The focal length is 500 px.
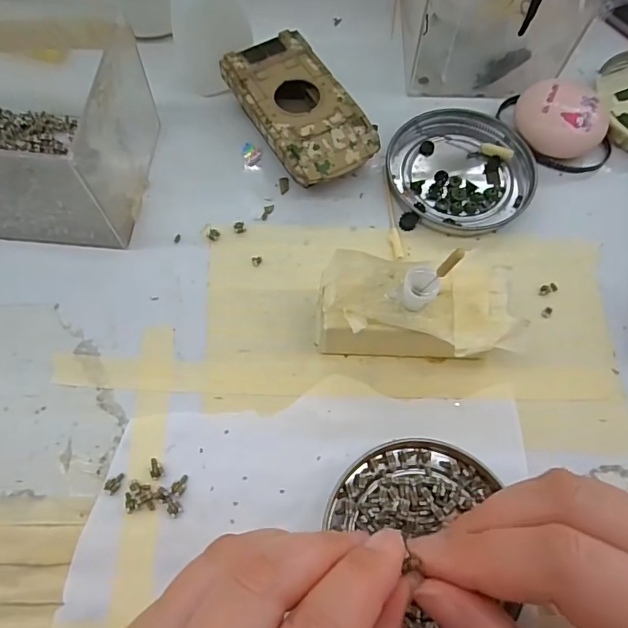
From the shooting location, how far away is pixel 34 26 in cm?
24.1

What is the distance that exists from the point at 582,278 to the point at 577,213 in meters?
0.04

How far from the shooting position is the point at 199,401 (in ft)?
0.75

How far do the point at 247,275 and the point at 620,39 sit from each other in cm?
28.1

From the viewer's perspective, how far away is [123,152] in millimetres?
280

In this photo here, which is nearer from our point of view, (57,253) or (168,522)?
(168,522)

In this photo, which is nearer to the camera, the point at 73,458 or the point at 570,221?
the point at 73,458

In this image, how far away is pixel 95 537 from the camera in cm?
20.4

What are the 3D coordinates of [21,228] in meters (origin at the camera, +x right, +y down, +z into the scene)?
(-0.150, -0.044, 0.257)

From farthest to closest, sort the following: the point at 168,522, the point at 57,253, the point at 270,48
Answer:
the point at 270,48
the point at 57,253
the point at 168,522

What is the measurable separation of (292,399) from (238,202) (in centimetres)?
11.2

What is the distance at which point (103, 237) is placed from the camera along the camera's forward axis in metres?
0.26

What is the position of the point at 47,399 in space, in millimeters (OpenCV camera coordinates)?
(-122, 39, 230)

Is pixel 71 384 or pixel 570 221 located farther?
pixel 570 221

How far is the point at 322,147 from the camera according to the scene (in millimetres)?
259

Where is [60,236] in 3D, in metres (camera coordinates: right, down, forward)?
(-0.130, -0.040, 0.257)

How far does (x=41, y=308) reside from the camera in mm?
247

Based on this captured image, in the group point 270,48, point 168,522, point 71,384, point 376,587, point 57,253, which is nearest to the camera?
point 376,587

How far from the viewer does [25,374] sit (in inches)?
9.22

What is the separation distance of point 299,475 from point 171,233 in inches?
5.47

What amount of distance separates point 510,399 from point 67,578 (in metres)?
0.20

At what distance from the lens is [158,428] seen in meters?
0.22

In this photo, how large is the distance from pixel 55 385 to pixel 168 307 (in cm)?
6.2
